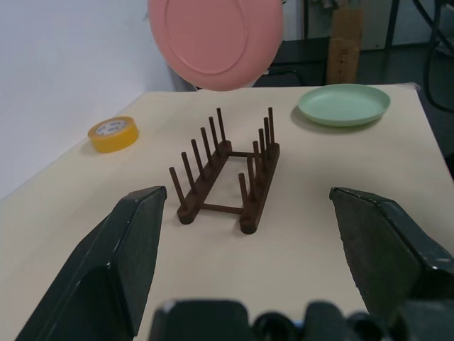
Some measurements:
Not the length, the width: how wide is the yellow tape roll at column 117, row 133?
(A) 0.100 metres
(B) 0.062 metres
A
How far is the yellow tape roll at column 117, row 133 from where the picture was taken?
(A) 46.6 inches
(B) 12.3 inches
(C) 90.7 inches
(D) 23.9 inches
D
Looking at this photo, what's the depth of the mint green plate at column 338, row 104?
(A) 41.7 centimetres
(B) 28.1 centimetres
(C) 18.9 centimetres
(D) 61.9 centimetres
D
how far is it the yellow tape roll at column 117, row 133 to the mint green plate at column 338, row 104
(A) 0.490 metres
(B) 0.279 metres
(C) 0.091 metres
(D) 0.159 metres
A
